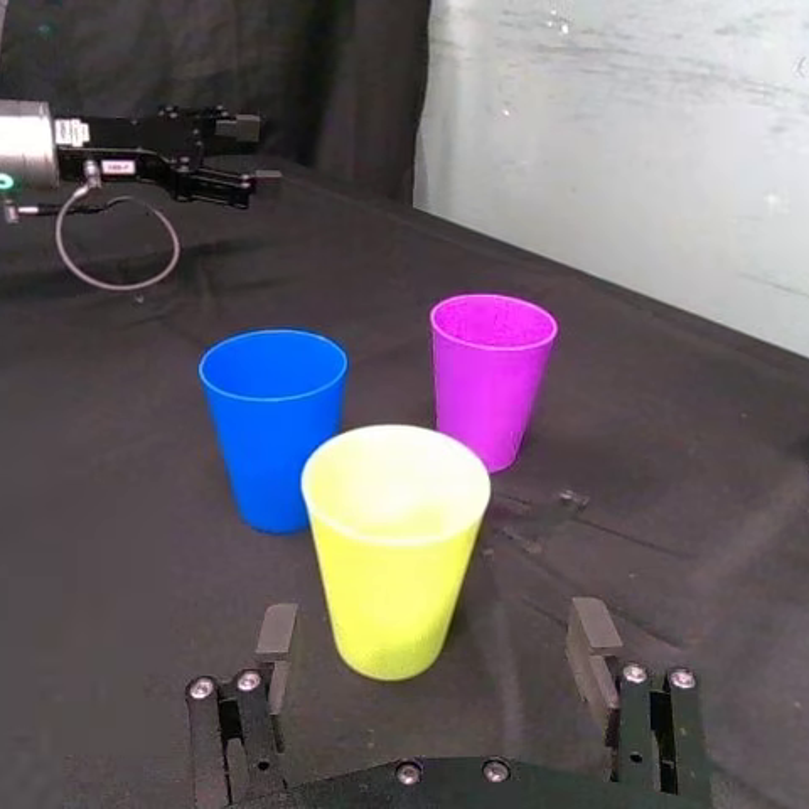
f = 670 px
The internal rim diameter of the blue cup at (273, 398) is 6 centimeters.
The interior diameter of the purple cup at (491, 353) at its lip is 6 centimeters.
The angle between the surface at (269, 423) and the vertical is 8 degrees.
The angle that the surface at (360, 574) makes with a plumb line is 8 degrees.
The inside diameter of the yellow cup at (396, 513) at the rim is 6 centimeters.
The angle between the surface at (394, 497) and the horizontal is 74 degrees.
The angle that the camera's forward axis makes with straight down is 57 degrees.
